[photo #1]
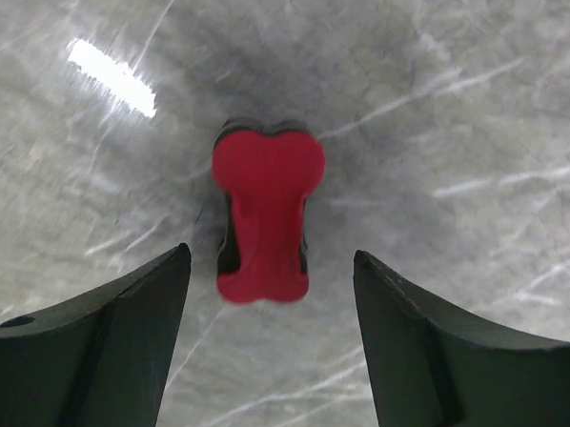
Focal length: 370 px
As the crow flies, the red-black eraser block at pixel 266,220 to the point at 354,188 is 4.2 cm.
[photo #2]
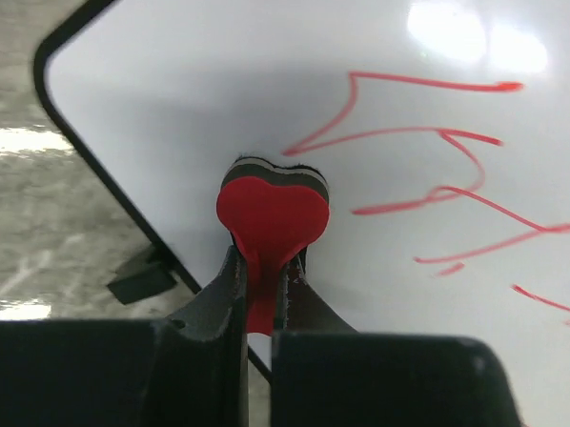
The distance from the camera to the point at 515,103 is 14.8 cm.
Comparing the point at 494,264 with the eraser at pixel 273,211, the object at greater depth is the point at 494,264.
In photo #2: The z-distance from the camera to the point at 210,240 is 17.3 cm.
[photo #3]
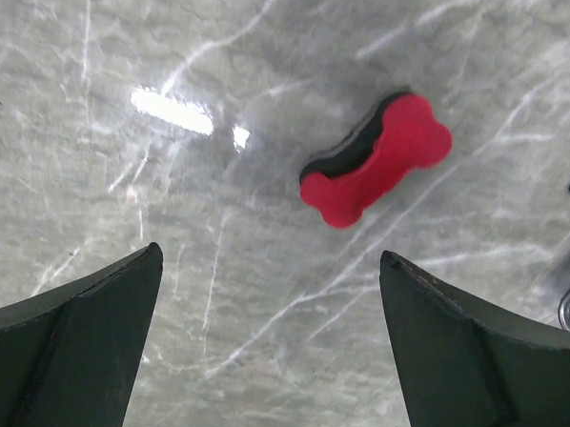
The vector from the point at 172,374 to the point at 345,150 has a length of 21.5 cm.
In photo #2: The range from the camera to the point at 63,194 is 16.5 cm.
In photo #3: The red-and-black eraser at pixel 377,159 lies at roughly 17.1 cm from the camera.
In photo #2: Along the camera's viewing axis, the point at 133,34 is 14.5 cm out.
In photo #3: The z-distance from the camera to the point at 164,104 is 18.6 cm.
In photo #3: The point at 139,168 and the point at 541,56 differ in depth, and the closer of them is the point at 541,56.
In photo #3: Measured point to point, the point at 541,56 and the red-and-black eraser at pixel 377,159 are 9.0 cm apart.
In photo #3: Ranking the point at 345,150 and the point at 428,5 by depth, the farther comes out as the point at 345,150.
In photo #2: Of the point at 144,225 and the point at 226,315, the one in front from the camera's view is the point at 226,315.
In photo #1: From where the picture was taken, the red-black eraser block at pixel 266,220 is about 13.5 cm away.
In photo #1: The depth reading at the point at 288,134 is 12.3 cm.
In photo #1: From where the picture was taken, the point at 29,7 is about 11.4 cm away.
